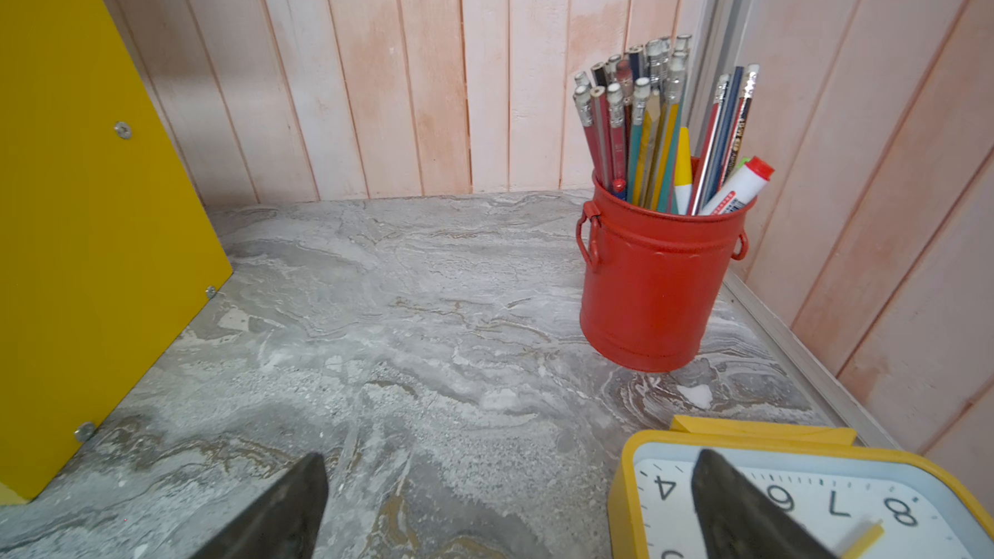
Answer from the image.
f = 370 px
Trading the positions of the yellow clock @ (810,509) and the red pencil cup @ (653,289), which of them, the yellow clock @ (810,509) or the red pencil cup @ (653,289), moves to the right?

the red pencil cup

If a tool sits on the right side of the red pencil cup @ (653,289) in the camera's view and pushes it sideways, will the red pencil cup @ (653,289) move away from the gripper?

no

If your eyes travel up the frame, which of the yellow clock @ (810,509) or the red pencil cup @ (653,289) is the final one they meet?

the red pencil cup

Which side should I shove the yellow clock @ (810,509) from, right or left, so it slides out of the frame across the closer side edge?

left

